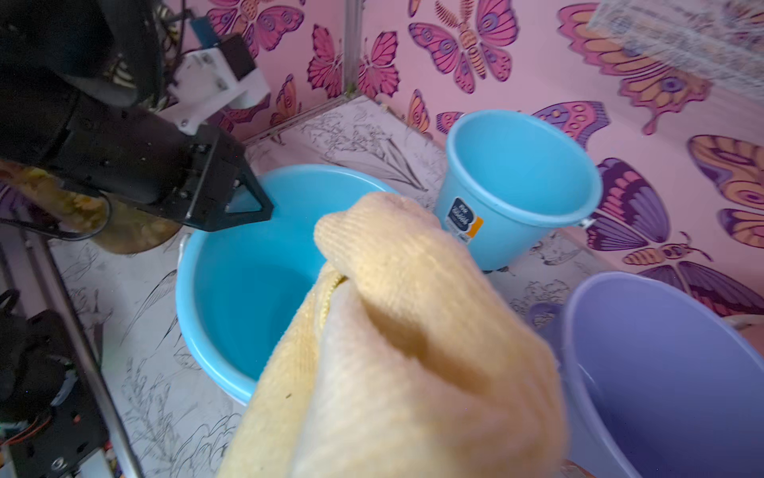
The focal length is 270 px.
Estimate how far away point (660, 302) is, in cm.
29.7
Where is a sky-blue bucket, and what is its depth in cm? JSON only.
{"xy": [271, 256], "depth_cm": 30.2}
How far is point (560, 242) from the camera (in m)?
0.545
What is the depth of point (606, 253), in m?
0.545
